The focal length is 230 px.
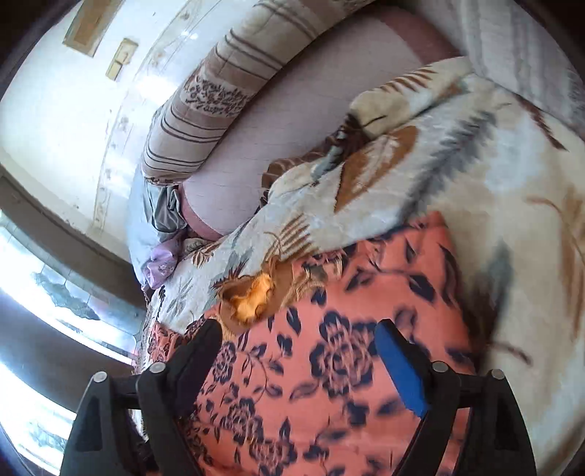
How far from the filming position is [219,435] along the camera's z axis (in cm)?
23.7

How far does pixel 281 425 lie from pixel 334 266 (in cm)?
19.0

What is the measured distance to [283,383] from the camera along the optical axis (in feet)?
0.726

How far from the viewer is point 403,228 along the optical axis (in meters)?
0.205

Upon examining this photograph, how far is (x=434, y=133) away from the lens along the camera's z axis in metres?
0.239

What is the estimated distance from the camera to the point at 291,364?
0.227m

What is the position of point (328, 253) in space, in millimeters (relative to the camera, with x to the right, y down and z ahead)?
(40, -4, 277)

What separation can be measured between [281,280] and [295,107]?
0.299 meters

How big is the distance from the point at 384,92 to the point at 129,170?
3.169 ft

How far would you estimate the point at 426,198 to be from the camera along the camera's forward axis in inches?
8.56

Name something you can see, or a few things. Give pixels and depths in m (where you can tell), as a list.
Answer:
- neckline (252, 300): 0.331 m
- window (44, 293)

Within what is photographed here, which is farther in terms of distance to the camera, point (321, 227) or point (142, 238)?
point (142, 238)

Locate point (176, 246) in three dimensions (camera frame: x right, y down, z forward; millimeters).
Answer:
(-365, -34, 619)

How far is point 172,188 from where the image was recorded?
57.1cm

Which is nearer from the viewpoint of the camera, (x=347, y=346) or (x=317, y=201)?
(x=347, y=346)

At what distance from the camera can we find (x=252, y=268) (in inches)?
15.70

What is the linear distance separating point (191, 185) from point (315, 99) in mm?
367

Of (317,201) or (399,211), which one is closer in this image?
(399,211)
